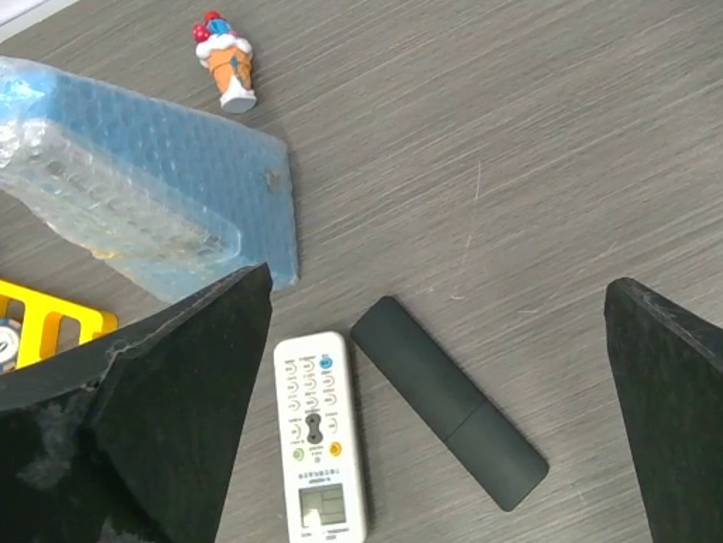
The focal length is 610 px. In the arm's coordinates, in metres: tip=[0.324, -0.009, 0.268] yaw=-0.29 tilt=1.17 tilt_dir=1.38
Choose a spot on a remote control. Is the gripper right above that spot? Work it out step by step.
Remote control: at (321, 448)
Going straight down, the gripper lands at: (538, 352)
Gap right in the image ≈ -0.135 m
Gap up in the image ≈ -0.059 m
Image right, in the arm's axes = (cos(yaw), sin(yaw)) = (cos(-0.29), sin(-0.29)) = (0.958, -0.286)
Image up, in the arm's axes = (-sin(yaw), cos(yaw)) = (0.286, 0.958)
Move = gap right * image right + gap up * image up = -0.135 * (0.958, -0.286) + (-0.059) * (0.286, 0.958) = (-0.146, -0.018) m
New position = tip + move = (0.324, -0.009) + (-0.146, -0.018) = (0.178, -0.027) m
Distance to move = sqrt((-0.146)^2 + (-0.018)^2) = 0.147 m
Lined up (within 0.02 m)? 0.147 >= 0.02, so no
